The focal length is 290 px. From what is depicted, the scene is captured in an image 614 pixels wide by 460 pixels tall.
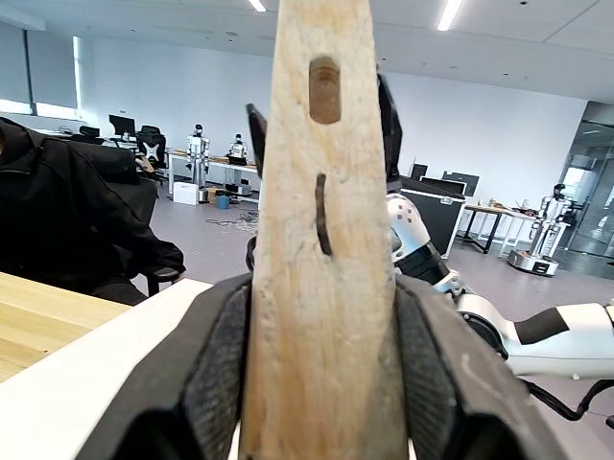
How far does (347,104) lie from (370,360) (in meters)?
0.075

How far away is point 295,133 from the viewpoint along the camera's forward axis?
8.7cm

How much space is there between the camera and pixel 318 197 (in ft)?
0.272

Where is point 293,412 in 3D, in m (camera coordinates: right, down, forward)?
(-0.005, 0.039, 0.070)

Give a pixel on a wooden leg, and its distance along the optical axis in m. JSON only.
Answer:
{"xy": [321, 317], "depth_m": 0.076}

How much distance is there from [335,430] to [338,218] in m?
0.054

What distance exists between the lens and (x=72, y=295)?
0.636 meters

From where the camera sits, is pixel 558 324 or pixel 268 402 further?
pixel 558 324

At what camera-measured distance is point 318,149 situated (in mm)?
86

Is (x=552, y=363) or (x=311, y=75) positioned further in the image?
(x=552, y=363)

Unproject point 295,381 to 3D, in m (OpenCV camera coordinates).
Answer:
(-0.005, 0.032, 0.072)

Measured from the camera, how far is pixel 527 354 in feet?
1.008

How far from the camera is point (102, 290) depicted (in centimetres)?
88.5

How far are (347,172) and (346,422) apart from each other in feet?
0.217

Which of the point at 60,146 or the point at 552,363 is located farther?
the point at 60,146

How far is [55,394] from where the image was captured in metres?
0.394

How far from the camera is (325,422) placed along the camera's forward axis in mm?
70

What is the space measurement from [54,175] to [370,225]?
3.496ft
